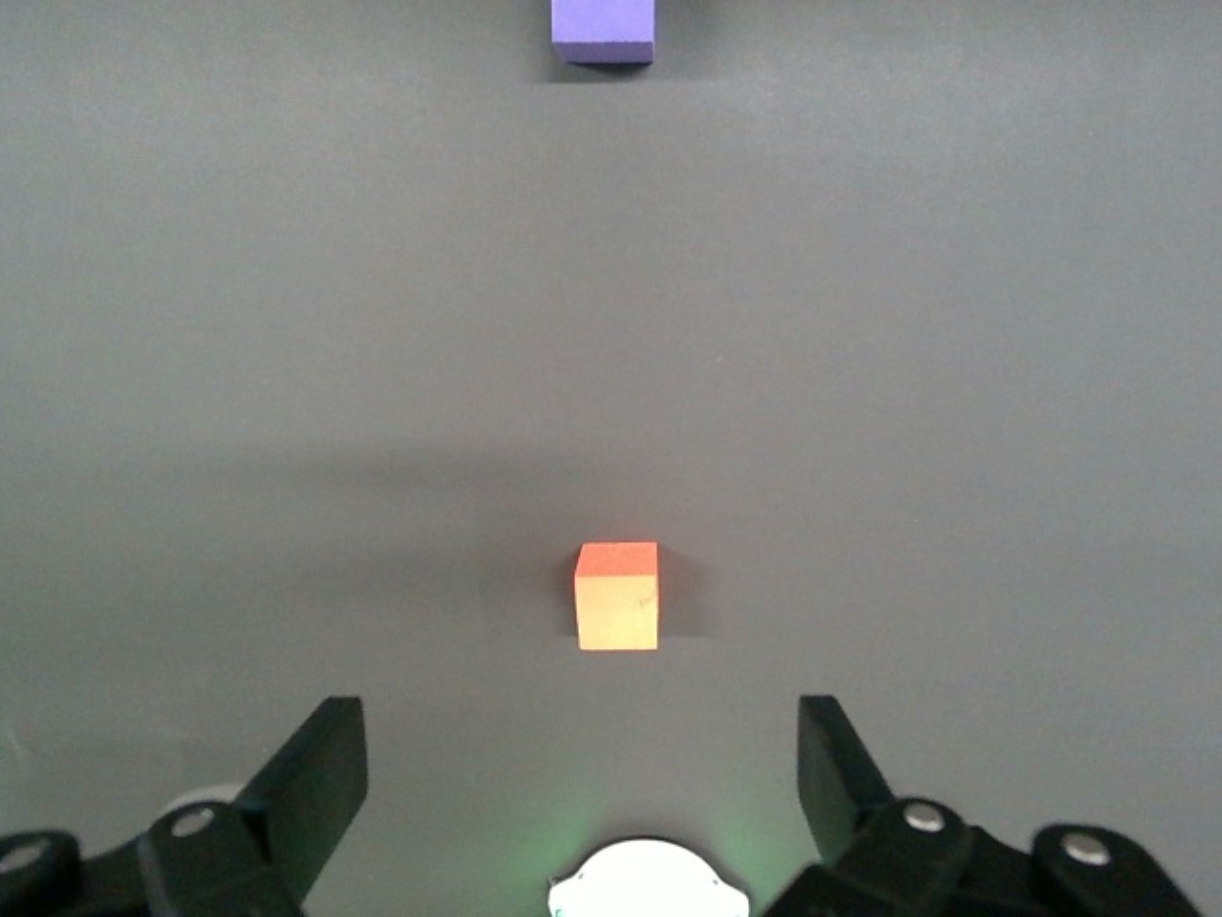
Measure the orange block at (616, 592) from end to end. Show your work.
True span ~ 8.2 cm
Opposite edges: (616, 543), (616, 650)
Apparent span = 650 - 543 = 107 px
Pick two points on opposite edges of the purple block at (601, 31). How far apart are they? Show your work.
True span ~ 6.2 cm
Opposite edges: (552, 31), (653, 31)
Apparent span = 653 - 552 = 101 px
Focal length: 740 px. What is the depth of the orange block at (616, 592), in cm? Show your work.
Distance = focal length * true span / apparent span = 740 * 8.2 / 107 = 56.7 cm
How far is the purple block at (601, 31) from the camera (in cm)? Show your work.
Distance = focal length * true span / apparent span = 740 * 6.2 / 101 = 45.4 cm
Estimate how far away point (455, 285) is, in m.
0.547
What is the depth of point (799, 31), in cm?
48.3
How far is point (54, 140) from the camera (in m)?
0.535
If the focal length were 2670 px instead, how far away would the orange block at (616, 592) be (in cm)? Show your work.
Distance = focal length * true span / apparent span = 2670 * 8.2 / 107 = 204.6 cm
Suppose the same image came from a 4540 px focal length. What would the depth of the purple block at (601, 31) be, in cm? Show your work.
Distance = focal length * true span / apparent span = 4540 * 6.2 / 101 = 278.7 cm
